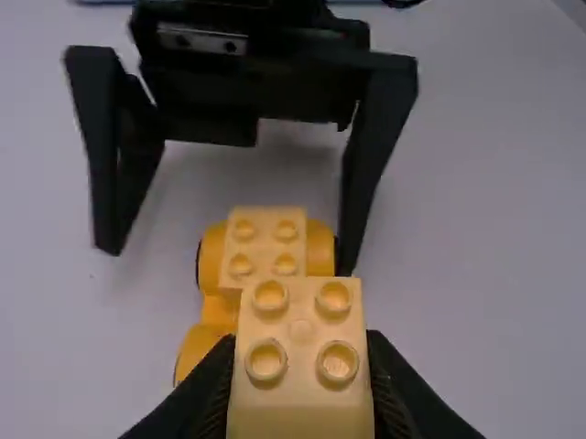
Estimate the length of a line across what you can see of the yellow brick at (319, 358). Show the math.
Actual size ~ 3.0 cm
Opposite edges: (234, 358), (367, 358)
Apparent size = 367 - 234 = 133 px
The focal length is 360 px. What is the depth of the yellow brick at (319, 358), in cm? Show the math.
Distance from the camera = focal length * actual size / apparent size = 360 * 3.0 / 133 = 8.1 cm
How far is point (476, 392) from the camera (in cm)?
14.2
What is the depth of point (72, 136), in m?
0.24
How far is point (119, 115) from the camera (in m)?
0.14
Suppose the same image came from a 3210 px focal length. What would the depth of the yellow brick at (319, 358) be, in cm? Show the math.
Distance from the camera = focal length * actual size / apparent size = 3210 * 3.0 / 133 = 72.4 cm
